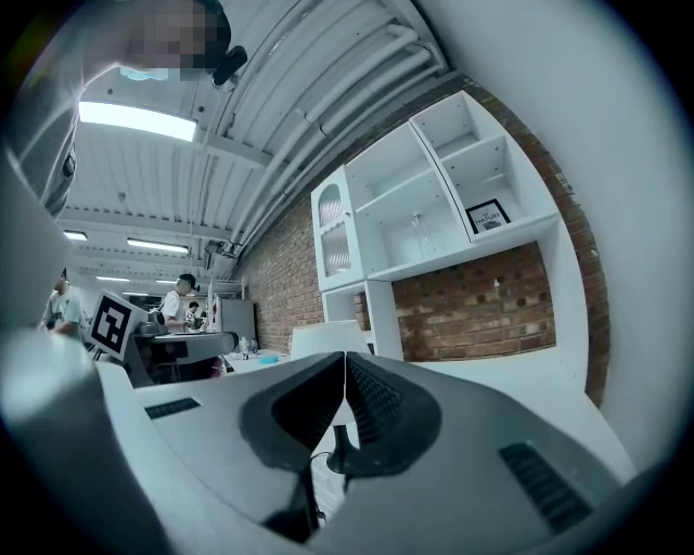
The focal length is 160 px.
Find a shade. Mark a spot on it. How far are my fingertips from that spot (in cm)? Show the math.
Where the fingertips would meet: at (338, 350), depth ≈ 10.7 cm
Shade: at (322, 338), depth ≈ 28.8 cm
Forward = object depth − fingertip depth = 28.8 − 10.7 = 18.1 cm
Right of the fingertips ≈ -4.1 cm
Down from the fingertips ≈ 6.7 cm
Distance = √(forward² + right² + down²) = √(18.1² + (-4.1)² + 6.7²) = 19.7 cm
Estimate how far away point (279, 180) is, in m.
1.485
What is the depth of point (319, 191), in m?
0.934
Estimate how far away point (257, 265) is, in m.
2.493
